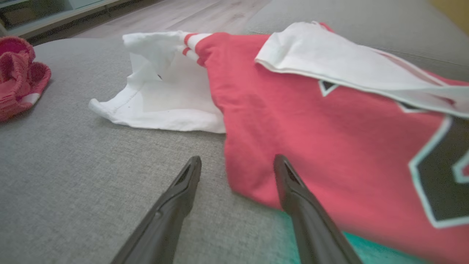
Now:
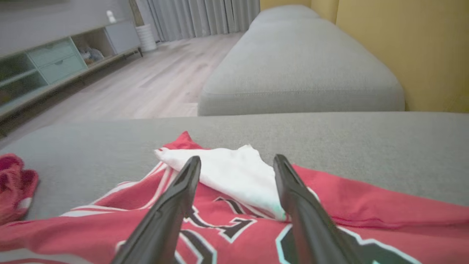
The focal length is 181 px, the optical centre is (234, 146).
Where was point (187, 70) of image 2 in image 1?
[221, 18]
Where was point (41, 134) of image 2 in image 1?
[61, 41]
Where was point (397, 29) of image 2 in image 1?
out of view
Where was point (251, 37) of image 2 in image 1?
out of view
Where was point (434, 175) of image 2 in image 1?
out of view
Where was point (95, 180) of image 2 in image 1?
[117, 87]
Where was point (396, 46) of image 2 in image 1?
out of view
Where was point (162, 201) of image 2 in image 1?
on the gripper
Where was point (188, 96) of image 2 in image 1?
hidden
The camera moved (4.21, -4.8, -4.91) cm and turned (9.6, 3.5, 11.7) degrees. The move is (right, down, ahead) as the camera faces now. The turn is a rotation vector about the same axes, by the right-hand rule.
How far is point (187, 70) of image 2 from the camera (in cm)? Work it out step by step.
Same point in image 1: (221, 18)
Lens distortion: small
With the camera's turn undone = (221, 18) rotated by (-9.6, -3.5, -11.7) degrees = (191, 64)
Disparity in y = 64 - 70 = -6 px, too small to triangulate
Depth by eye ≈ 180.2 cm
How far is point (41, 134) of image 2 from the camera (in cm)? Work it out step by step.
Same point in image 1: (61, 41)
Lens distortion: too large to triangulate
Depth by eye ≈ 39.6 cm
